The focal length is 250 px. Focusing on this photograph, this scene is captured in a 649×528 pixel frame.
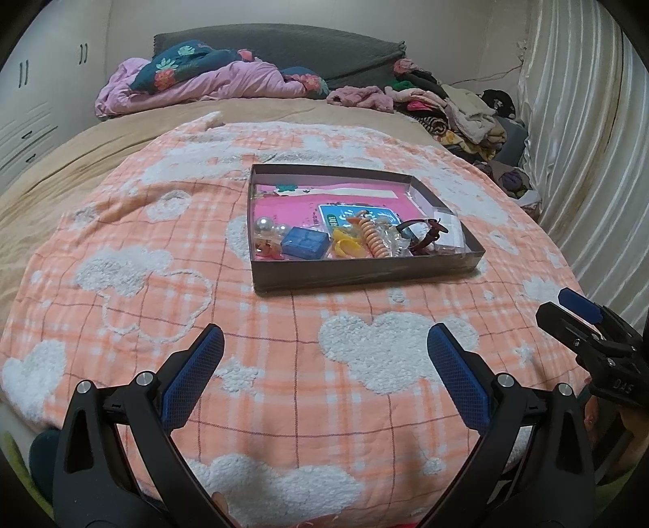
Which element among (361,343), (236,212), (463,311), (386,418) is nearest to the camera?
(386,418)

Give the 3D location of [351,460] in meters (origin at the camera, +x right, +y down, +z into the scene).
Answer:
(0.021, 0.154, 0.145)

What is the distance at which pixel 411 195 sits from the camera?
1.483ft

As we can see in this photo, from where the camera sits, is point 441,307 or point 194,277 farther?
point 441,307

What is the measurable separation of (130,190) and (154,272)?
0.19 meters

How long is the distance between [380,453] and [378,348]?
98 millimetres

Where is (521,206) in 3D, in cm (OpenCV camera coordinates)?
(122.8, -32.2, 116.9)

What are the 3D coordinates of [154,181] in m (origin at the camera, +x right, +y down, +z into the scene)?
(-0.315, -0.144, 0.370)

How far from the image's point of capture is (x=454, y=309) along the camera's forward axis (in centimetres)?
26.6

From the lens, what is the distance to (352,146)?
2.100ft

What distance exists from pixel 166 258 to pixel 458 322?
342 mm

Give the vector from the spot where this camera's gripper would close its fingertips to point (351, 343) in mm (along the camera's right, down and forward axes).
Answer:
(25, 42, 86)

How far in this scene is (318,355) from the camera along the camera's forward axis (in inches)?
7.99

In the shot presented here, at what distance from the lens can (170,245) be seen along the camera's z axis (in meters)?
0.26

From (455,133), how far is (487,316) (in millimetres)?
1710

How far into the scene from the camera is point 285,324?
0.22 metres

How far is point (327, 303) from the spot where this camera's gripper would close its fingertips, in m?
0.11

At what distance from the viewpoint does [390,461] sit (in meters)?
0.14

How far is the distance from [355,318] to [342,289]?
0.116ft

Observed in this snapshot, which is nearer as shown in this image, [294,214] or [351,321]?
[351,321]

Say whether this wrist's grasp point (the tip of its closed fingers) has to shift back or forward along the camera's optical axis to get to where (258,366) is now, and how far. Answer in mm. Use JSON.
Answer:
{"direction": "forward", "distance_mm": 55}

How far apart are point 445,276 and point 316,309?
0.18 meters

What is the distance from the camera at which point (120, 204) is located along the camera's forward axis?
0.928 feet

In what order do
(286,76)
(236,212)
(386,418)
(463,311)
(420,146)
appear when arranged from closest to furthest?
(386,418) < (463,311) < (236,212) < (420,146) < (286,76)

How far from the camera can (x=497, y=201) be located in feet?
1.80

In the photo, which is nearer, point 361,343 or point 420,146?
point 361,343

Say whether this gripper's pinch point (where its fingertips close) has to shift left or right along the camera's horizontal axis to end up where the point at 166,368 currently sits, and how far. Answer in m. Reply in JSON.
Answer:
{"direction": "left", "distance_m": 0.056}
